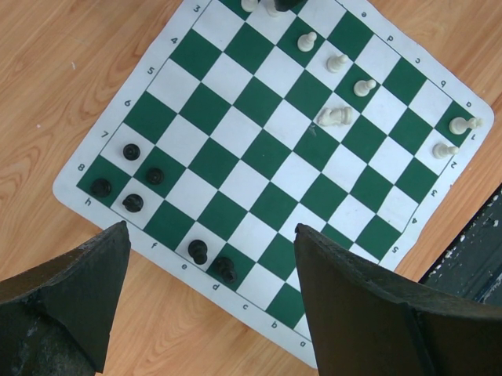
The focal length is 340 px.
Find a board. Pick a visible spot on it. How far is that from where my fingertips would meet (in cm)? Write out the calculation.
Where the fingertips would meet: pixel (211, 231), depth ~ 14.9 cm
Board: pixel (223, 95), depth ~ 32.8 cm
Ahead = object depth - fingertip depth = 32.8 - 14.9 = 17.9 cm
Right of the fingertips ~ 1.0 cm
Down from the fingertips ~ -11.0 cm
Total distance = sqrt(ahead**2 + right**2 + down**2) = sqrt(17.9**2 + 1.0**2 + (-11.0)**2) = 21.0 cm
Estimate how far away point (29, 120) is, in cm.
31.0
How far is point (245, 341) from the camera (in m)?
0.346
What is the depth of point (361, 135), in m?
0.347
